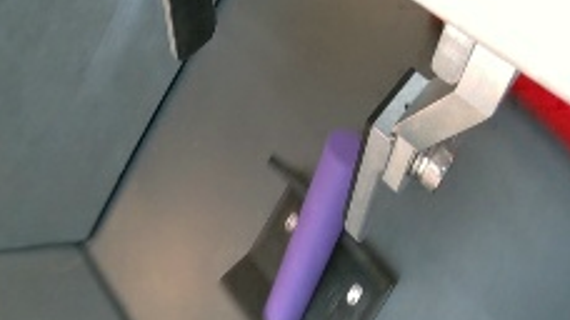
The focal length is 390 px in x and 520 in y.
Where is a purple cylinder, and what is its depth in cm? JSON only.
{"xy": [321, 221], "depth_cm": 27.4}
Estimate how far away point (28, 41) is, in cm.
41.0
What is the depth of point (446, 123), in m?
0.100
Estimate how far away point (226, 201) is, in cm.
41.4
